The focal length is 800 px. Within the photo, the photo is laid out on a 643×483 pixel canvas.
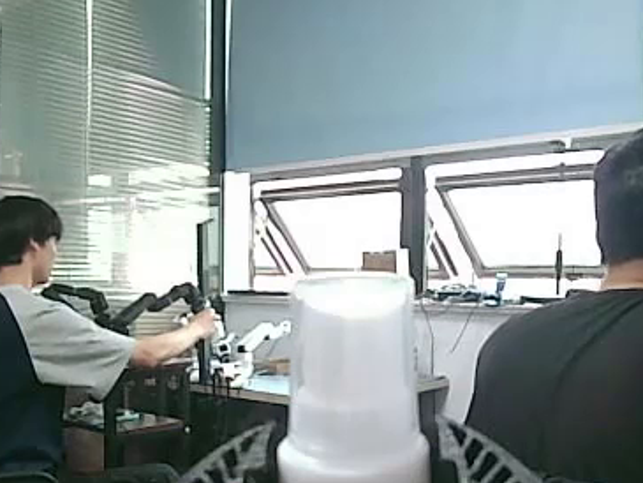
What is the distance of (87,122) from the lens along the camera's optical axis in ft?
9.817

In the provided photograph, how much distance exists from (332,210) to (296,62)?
51.2 centimetres

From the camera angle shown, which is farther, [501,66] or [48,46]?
[48,46]

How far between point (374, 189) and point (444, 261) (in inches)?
13.82

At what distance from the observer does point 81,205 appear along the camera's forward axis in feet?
9.745

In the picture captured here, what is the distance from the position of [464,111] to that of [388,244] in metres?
0.528

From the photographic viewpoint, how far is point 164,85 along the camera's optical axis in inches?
123.39

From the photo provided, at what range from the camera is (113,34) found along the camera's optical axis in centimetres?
304.9

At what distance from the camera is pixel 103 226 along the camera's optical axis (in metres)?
3.007

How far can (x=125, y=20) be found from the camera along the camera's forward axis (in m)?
3.071

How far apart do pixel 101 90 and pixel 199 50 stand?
415 millimetres

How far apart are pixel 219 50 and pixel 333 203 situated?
0.834m

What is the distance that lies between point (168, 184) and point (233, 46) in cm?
56.6

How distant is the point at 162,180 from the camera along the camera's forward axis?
10.237 ft

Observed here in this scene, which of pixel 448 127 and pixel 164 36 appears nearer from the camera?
pixel 448 127

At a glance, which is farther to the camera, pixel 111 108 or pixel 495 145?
pixel 111 108

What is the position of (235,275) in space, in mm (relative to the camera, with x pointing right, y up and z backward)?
(-328, -133, -3097)

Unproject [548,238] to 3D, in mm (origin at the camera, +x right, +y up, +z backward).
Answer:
(639, 9, -2209)

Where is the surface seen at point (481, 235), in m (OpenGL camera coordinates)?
(0.482, 0.020, -2.379)

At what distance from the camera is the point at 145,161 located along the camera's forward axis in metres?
3.087

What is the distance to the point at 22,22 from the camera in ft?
9.496
